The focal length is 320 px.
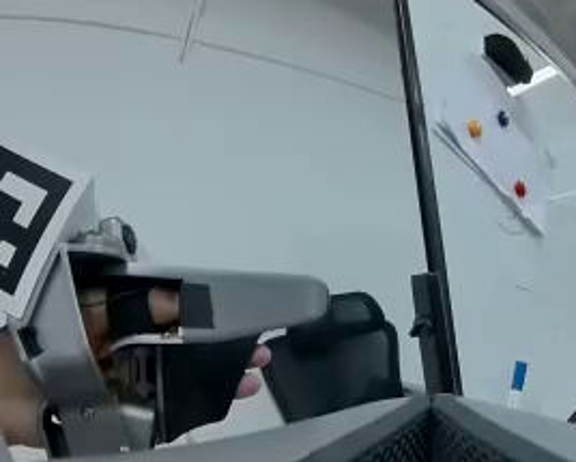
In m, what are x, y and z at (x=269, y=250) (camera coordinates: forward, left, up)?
(1.262, 0.068, -0.071)

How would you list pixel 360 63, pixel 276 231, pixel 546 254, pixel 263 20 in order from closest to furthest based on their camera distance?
pixel 546 254
pixel 276 231
pixel 263 20
pixel 360 63

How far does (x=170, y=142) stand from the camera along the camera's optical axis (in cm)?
121.6

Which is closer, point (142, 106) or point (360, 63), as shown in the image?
point (142, 106)

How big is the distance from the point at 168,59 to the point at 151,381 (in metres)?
1.375

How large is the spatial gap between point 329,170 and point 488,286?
1.120m

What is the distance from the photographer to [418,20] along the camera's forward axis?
416mm

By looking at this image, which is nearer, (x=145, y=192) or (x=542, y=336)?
(x=542, y=336)

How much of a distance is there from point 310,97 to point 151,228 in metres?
0.865

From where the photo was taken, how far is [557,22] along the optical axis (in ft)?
6.642

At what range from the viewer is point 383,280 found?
140.4 cm

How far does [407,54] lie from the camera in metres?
0.394

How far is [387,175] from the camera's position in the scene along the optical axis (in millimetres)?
1540

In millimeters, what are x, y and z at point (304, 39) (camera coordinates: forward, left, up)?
(1521, -21, 932)

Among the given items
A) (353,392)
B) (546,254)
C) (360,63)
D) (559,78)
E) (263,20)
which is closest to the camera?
(546,254)

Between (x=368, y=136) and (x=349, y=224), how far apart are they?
48.0 centimetres

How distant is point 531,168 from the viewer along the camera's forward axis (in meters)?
0.463

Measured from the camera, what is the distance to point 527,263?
40.9 centimetres

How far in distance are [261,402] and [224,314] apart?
1082 millimetres

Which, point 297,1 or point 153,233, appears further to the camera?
point 297,1

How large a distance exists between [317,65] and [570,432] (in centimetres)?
169.5

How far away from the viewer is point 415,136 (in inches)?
14.66

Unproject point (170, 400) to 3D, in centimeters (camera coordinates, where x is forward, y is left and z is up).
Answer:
(17.6, 6.9, -8.9)
